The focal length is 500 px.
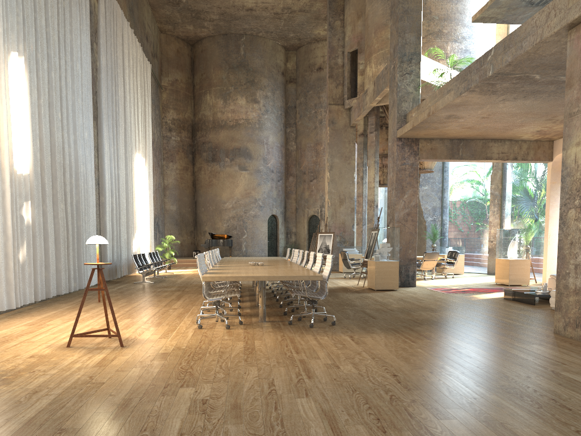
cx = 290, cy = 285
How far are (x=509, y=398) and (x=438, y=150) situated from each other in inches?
404

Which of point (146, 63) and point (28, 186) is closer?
point (28, 186)

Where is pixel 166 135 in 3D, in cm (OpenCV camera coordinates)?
(-633, -766, 2546)

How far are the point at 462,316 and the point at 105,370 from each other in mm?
5663

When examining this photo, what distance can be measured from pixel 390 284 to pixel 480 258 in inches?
953

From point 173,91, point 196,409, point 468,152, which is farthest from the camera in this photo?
point 173,91

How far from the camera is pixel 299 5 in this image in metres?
22.1

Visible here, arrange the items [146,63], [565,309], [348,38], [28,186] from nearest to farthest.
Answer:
[565,309] < [28,186] < [348,38] < [146,63]

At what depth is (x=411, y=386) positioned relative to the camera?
4.19 meters

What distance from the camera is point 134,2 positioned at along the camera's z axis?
1888cm

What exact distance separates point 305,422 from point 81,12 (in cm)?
1267

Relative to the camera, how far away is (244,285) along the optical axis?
13.8 meters

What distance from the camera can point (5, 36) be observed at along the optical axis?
815cm

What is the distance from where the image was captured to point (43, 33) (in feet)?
32.2

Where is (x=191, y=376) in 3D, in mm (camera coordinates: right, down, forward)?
(-896, 825, 4511)

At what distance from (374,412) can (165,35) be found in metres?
26.3

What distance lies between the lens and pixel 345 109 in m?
19.5

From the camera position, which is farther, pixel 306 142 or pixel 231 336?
pixel 306 142

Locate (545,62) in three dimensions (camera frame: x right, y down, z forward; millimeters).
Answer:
(3767, -3297, 7366)

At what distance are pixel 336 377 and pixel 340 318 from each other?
342 cm

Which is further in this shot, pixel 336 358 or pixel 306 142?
pixel 306 142

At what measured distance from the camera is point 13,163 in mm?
8347

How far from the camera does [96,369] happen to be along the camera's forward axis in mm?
4747
